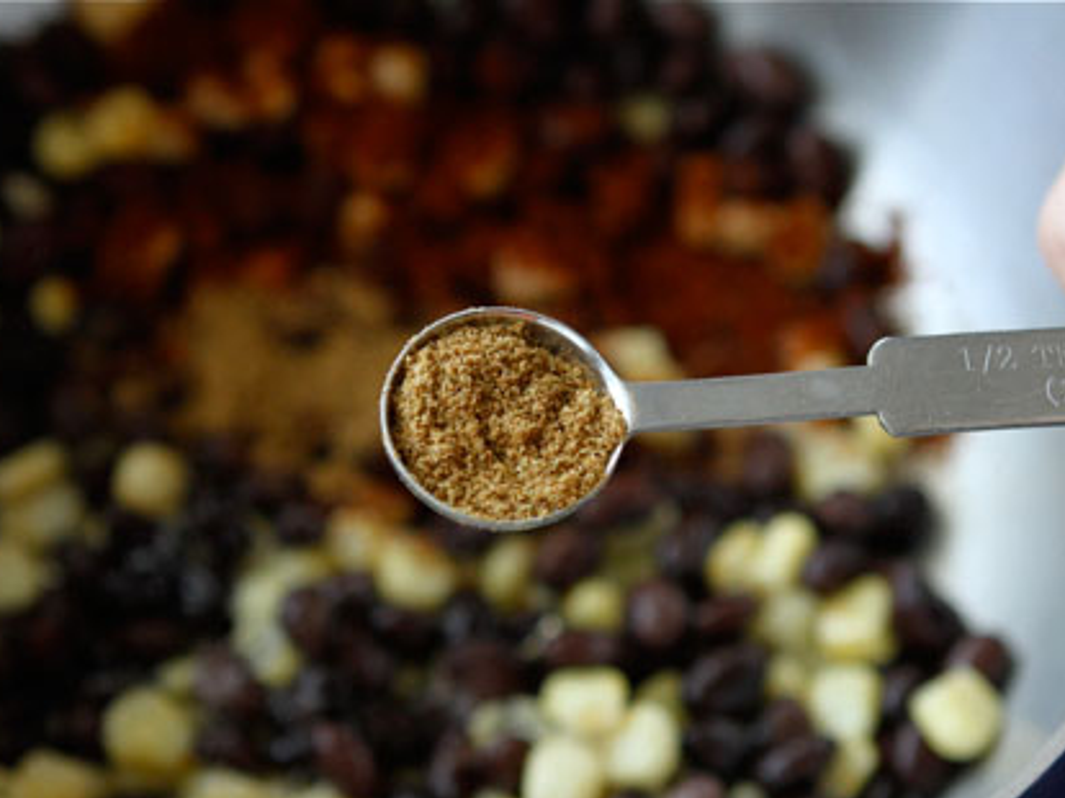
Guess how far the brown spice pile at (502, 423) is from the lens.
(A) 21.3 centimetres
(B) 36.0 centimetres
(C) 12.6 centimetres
(A)
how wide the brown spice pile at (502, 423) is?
2.1 centimetres.
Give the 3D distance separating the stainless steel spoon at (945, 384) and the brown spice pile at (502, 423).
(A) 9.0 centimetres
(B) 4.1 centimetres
(B)
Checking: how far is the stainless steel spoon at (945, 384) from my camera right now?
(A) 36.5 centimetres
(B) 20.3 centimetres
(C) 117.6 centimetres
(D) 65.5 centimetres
(B)
